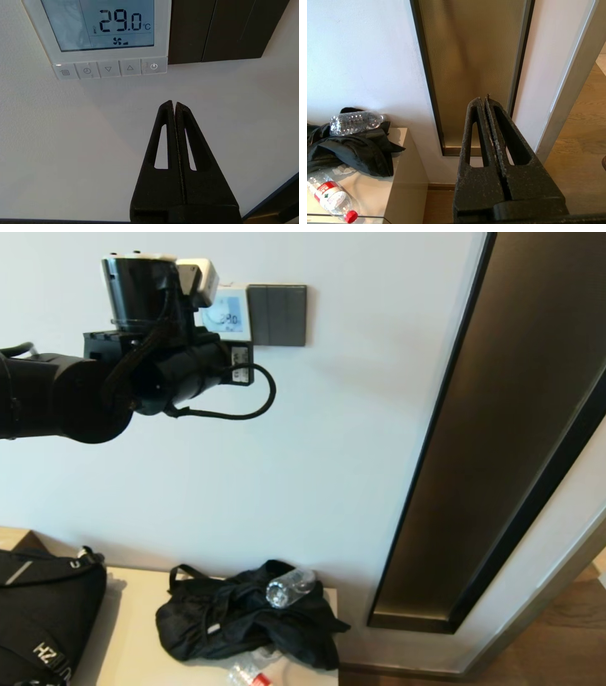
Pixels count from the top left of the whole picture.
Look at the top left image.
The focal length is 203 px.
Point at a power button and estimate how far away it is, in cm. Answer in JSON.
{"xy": [153, 66], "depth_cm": 15.0}
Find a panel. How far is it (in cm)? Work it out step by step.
Pixel: (162, 31)
Edges: (39, 39), (168, 39)
Size in the image = 168 - 39 = 129 px
Physical size ~ 8.2 cm
Distance from the camera = focal length * physical size / size in the image = 203 * 8.2 / 129 = 12.9 cm
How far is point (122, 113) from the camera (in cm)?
21.1
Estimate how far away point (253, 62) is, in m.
0.186
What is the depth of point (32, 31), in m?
0.137
